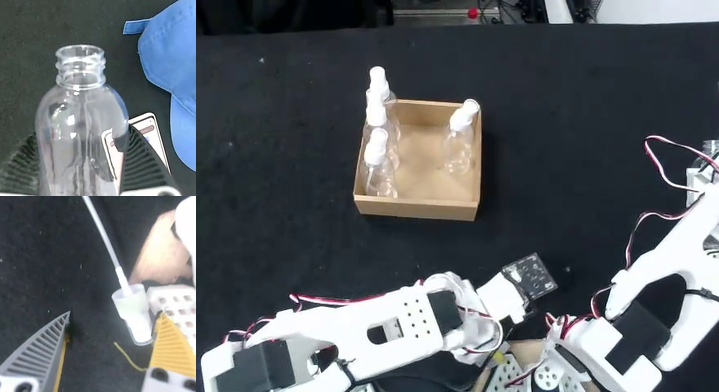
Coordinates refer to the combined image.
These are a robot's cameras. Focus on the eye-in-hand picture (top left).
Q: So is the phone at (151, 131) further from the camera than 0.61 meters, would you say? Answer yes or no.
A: No
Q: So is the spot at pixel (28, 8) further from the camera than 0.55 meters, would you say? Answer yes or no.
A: No
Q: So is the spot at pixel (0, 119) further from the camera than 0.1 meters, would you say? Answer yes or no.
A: Yes
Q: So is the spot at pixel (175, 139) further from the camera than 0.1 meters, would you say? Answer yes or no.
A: Yes
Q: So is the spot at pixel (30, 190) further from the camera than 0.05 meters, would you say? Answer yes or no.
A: Yes
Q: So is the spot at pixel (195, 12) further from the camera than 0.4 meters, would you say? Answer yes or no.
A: No
